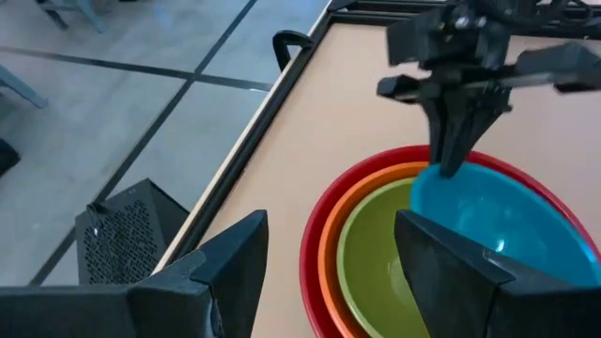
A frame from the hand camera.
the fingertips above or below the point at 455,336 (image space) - above
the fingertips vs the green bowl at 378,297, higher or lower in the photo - higher
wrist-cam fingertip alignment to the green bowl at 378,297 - right by 6.8 centimetres, down by 17.5 centimetres
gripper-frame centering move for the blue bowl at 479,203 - right by 16.8 centimetres, down by 8.0 centimetres
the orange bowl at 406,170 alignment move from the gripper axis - right by 10.7 centimetres, down by 6.3 centimetres
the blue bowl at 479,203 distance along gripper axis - 18.2 centimetres
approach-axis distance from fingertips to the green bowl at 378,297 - 15.5 centimetres
